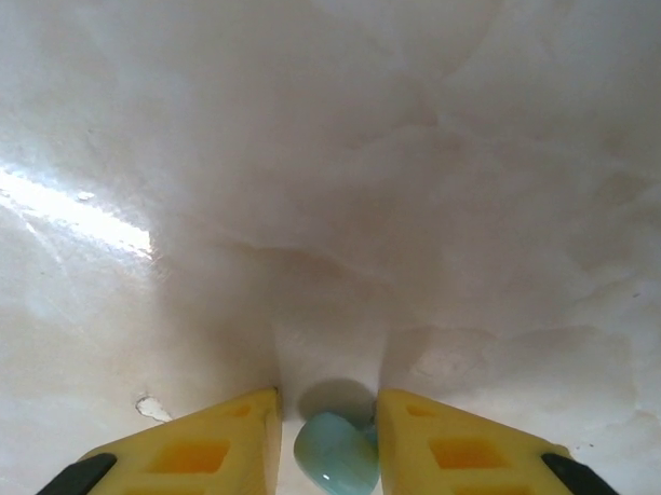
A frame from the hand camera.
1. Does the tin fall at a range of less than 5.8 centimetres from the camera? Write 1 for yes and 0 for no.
The camera can't see the tin from here.
2. How long would a straight line from point 584,398 to point 260,95 be in centimetres? Tell me briefly.
The 3D distance between point 584,398 and point 260,95 comes to 10.2 centimetres.
3. Tell me the distance between the camera and the rounded cyan earbud. I need it in centimetres. Use a full sentence.
In camera coordinates, the rounded cyan earbud has a depth of 9.0 centimetres.
